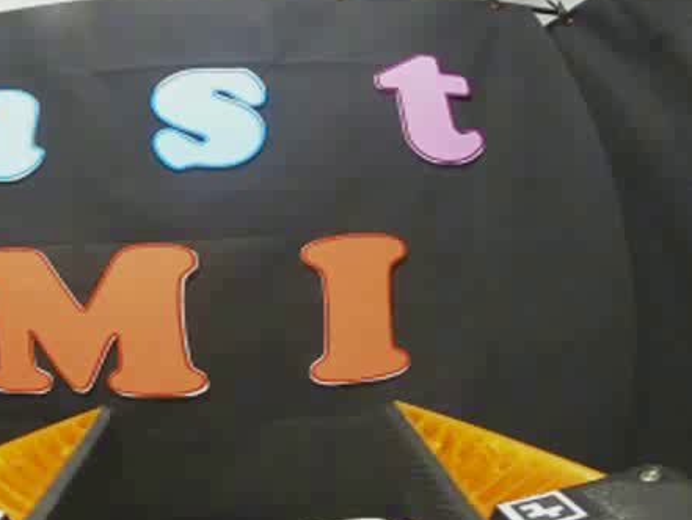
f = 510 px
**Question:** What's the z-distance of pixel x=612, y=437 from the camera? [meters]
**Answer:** 0.857 m

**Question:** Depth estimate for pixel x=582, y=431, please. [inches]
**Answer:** 33.2 in

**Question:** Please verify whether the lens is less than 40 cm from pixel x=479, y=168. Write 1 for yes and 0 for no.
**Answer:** 0

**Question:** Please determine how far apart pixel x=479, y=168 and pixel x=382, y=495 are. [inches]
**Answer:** 25.1 in

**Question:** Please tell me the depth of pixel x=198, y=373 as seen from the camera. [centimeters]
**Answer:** 69.8 cm

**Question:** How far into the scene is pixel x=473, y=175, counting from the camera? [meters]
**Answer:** 0.863 m

